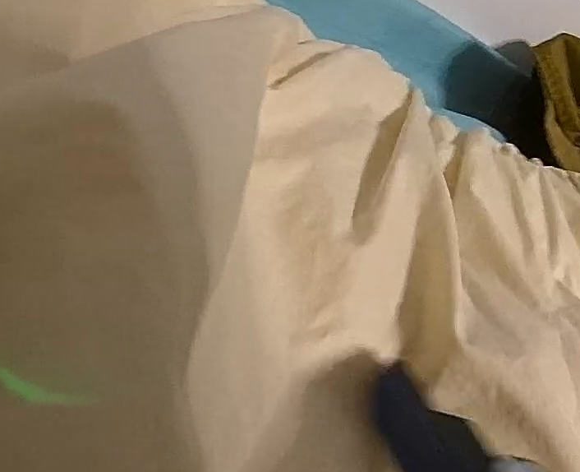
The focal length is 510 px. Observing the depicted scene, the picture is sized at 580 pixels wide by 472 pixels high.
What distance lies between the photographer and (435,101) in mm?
376

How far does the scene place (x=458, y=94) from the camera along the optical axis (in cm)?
38.0

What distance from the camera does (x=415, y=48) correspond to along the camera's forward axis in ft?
1.163

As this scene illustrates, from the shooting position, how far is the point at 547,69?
31.4cm

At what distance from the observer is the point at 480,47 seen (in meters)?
0.376

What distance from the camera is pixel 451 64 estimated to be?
37.0cm

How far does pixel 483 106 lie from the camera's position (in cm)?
39.2

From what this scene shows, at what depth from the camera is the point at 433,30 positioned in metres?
0.356
